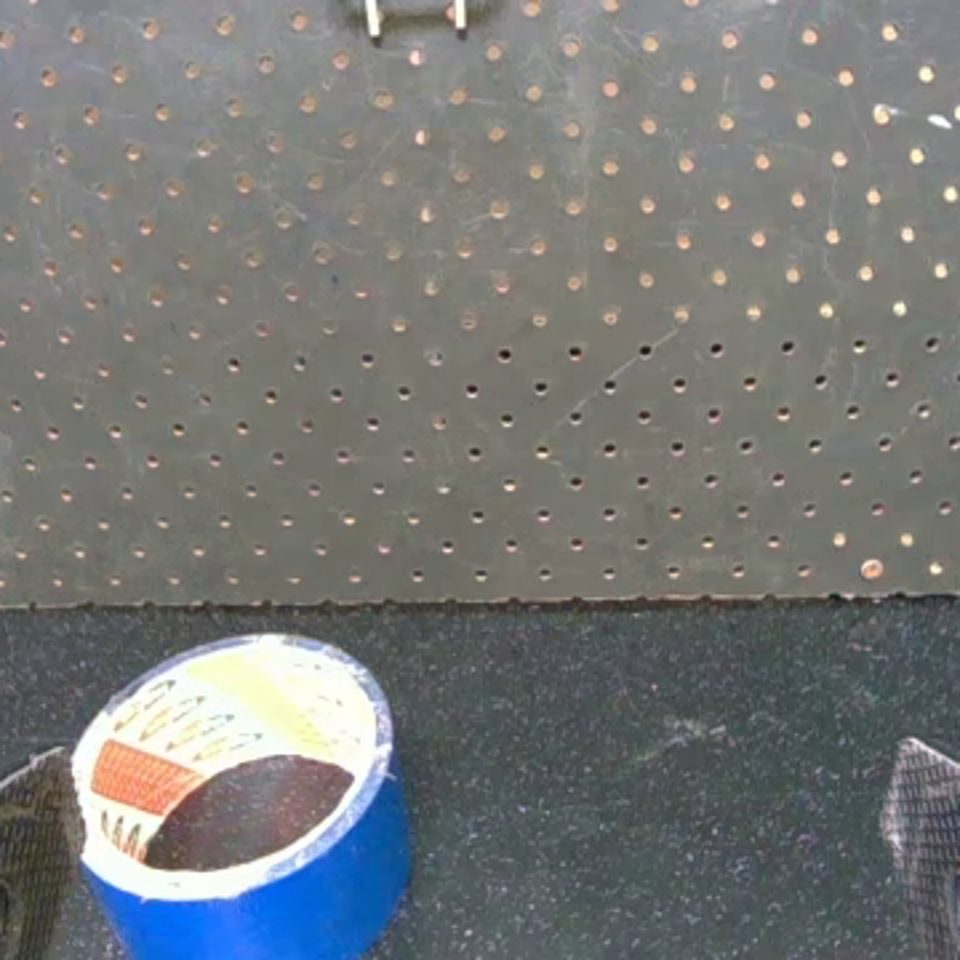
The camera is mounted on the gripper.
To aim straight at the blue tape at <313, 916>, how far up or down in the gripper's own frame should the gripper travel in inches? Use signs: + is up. -4.8
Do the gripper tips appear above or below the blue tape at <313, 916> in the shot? Above.
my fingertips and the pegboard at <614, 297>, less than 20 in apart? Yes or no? Yes.
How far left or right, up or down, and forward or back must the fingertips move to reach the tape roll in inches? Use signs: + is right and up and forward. -3.4, -5.9, 5.5
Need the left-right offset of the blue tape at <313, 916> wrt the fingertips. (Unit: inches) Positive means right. -1.7
